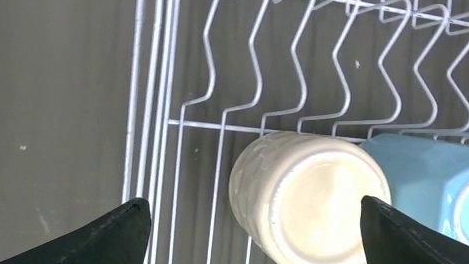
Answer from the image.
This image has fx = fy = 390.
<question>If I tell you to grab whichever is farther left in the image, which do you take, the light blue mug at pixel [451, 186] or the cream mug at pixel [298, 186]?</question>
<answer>the cream mug</answer>
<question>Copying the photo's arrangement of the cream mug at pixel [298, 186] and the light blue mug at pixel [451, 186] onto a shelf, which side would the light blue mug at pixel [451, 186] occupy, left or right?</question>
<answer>right</answer>
